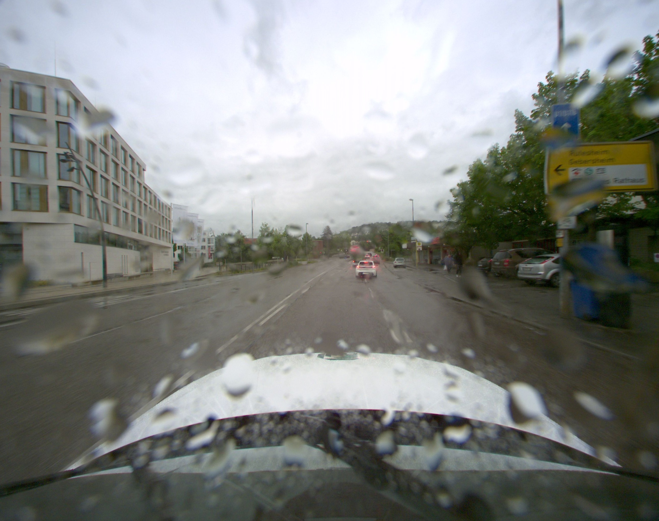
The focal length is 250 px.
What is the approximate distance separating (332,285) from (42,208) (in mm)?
31563

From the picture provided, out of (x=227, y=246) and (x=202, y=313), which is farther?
(x=227, y=246)

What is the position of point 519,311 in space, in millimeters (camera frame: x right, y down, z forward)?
(5282, 1464, 7027)

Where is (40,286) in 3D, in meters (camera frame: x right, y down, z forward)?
(-24.70, 2.28, 20.70)

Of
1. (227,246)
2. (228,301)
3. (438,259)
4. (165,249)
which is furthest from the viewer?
(227,246)

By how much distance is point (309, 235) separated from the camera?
207 feet

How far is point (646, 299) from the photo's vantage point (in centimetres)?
761

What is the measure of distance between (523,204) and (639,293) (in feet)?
21.8

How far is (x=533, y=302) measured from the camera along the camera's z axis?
792 centimetres

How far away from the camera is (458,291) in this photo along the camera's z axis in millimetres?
11239

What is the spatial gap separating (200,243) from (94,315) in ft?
99.0

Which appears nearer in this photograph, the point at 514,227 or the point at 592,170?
the point at 592,170

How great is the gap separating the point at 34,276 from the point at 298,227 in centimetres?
3503

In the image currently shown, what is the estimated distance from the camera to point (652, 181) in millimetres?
5734

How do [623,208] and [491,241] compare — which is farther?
[491,241]

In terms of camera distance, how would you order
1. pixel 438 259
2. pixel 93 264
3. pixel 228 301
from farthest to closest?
pixel 438 259
pixel 93 264
pixel 228 301

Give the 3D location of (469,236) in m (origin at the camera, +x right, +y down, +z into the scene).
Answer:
(14.08, -2.28, 25.55)

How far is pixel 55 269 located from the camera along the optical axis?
82.3ft

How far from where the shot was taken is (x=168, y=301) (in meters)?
9.52

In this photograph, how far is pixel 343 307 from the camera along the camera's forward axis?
7.79 metres

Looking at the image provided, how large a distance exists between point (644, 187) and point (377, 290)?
8811 mm

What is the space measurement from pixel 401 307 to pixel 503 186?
433 centimetres

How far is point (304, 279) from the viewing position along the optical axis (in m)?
18.8
